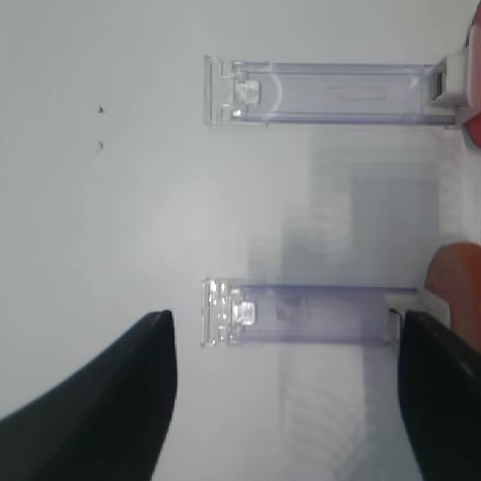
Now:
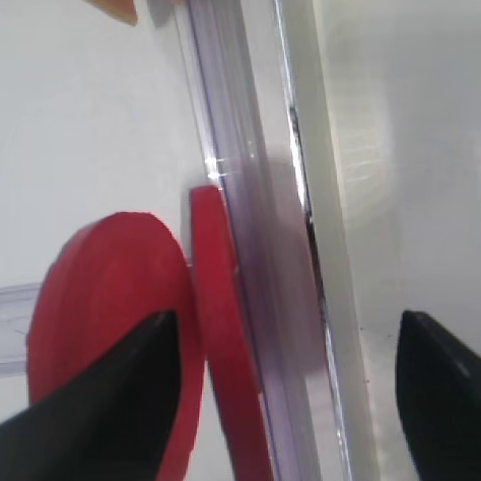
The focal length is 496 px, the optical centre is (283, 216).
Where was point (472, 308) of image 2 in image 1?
out of view
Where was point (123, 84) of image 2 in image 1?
out of view
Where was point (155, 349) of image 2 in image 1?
on the gripper
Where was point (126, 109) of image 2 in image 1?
out of view
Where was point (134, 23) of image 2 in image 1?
out of view
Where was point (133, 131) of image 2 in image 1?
out of view
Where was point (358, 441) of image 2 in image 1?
out of view
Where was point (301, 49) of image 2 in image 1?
out of view
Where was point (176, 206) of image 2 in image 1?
[466, 28]
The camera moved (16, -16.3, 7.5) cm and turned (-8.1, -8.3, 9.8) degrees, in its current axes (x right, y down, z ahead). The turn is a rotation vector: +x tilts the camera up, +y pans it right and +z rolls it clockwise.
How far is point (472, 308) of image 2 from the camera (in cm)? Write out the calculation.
In image 1: out of view, so can't triangulate
Estimated depth ≈ 16.9 cm
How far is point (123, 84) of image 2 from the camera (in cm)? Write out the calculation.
In image 1: out of view, so can't triangulate
Estimated depth ≈ 17.3 cm
